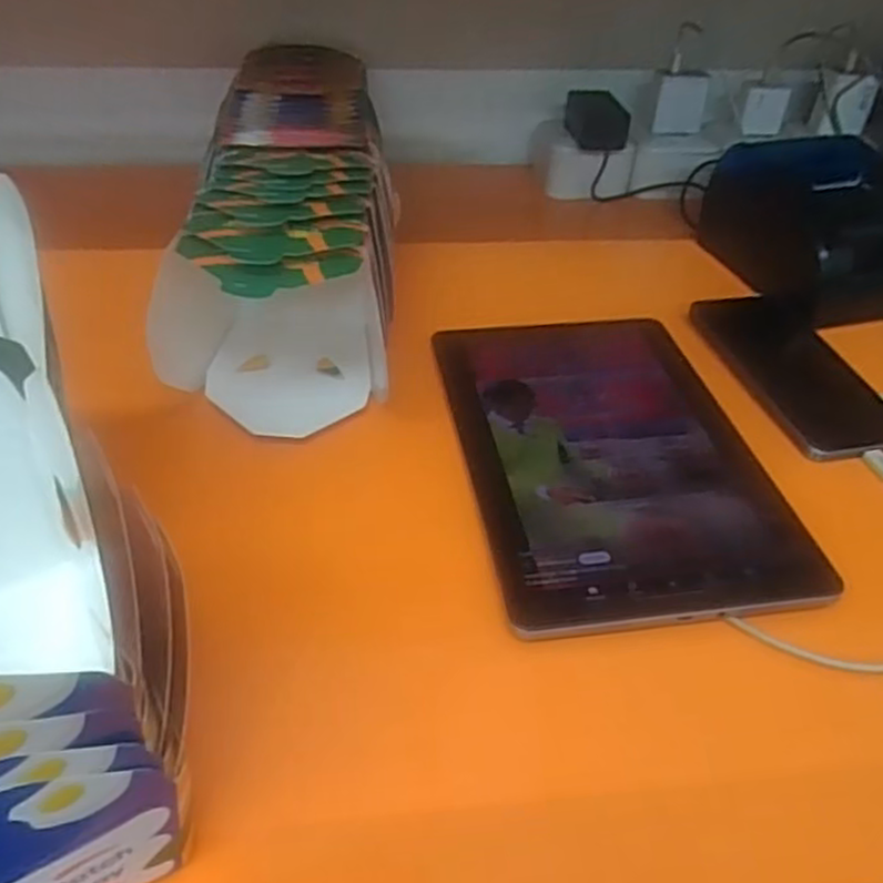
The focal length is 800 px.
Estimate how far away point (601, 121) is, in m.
0.707
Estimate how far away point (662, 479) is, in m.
0.460
